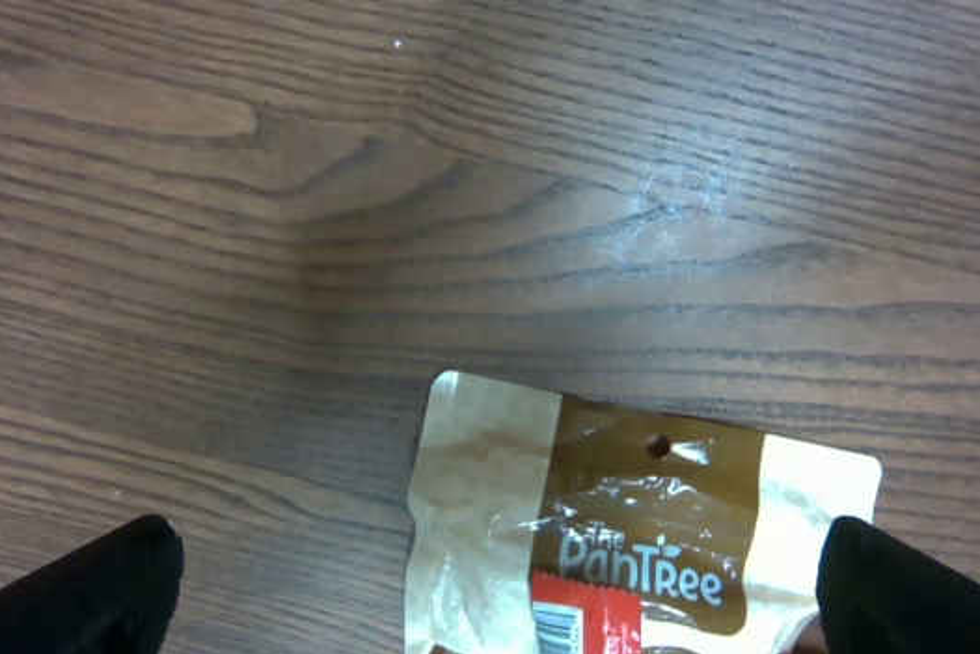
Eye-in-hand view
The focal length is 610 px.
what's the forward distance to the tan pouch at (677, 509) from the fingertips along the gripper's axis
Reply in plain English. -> Still 7.9 cm.
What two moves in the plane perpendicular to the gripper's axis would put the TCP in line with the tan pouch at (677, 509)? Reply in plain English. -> Move the gripper 6.1 cm right and 6.3 cm down.
